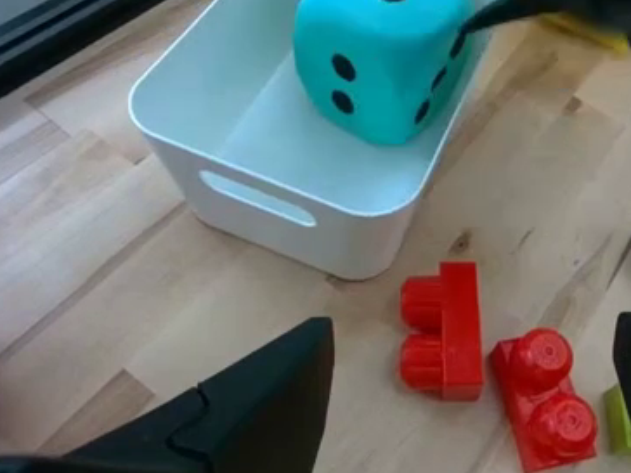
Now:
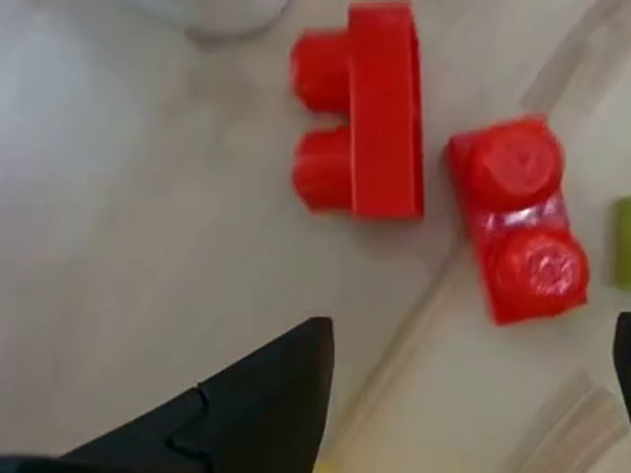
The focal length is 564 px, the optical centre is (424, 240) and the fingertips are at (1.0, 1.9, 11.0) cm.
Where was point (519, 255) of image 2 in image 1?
[549, 413]
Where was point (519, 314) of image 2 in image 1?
[548, 463]
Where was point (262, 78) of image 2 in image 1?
[372, 307]
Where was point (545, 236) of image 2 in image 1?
[566, 399]
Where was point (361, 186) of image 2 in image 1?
[449, 365]
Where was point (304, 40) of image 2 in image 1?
[408, 282]
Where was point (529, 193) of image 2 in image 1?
[556, 369]
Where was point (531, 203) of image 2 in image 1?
[555, 382]
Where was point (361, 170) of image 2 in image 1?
[449, 355]
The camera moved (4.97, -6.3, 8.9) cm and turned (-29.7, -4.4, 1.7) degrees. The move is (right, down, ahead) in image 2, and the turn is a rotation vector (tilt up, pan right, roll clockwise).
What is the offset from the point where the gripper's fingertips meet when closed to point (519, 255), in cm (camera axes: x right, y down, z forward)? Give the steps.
In image 1: (549, 413)
Lens distortion: small
Without the rotation = (549, 413) rotated by (29.7, 4.4, -1.7) degrees = (594, 109)
Disparity in y = 109 - 255 = -146 px
Pixels from centre = 109 - 240 = -131 px
Depth = (focal length * move down - pixels from centre * move ahead) / disparity = (564 * (-6.3) - (-131) * 8.9) / (-146) = (-3553.2 - (-1165.9)) / (-146) = -2387.3 / (-146) = 16.4 cm
Right of the camera = (x - centre x) * depth / focal length = (519 - 424) * 16.4 / 564 = 2.8 cm
Down from the camera = (y - centre y) * depth / focal length = (255 - 240) * 16.4 / 564 = 0.4 cm
Offset = (right, down, depth) - fingertips = (2.8, 0.4, 16.4) - (1.0, 1.9, 11.0) = (1.8, -1.5, 5.4) cm
Between the fingers? no
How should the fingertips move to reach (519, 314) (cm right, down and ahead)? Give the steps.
In image 1: (548, 463)
Lens distortion: small
Without the rotation = (548, 463) rotated by (29.7, 4.4, -1.7) degrees = (588, 156)
Disparity in y = 156 - 314 = -158 px
Pixels from centre = 156 - 240 = -84 px
Depth = (focal length * move down - pixels from centre * move ahead) / disparity = (564 * (-6.3) - (-84) * 8.9) / (-158) = (-3553.2 - (-747.6)) / (-158) = -2805.6 / (-158) = 17.8 cm
Right of the camera = (x - centre x) * depth / focal length = (519 - 424) * 17.8 / 564 = 3.0 cm
Down from the camera = (y - centre y) * depth / focal length = (314 - 240) * 17.8 / 564 = 2.3 cm
Offset = (right, down, depth) - fingertips = (3.0, 2.3, 17.8) - (1.0, 1.9, 11.0) = (2.0, 0.4, 6.8) cm
Between the fingers? no
